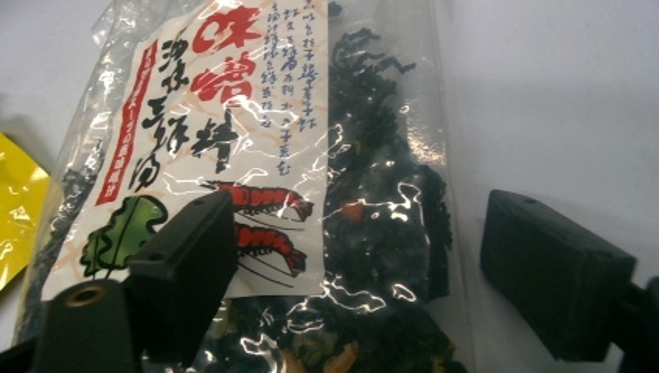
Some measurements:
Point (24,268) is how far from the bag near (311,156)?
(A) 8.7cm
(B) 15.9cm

(B)

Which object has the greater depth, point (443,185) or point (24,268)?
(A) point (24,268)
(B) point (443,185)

(A)

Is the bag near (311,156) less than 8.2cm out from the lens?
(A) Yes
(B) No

(B)

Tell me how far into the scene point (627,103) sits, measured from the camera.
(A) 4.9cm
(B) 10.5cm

(B)

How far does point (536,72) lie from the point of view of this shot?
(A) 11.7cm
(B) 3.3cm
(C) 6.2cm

(A)

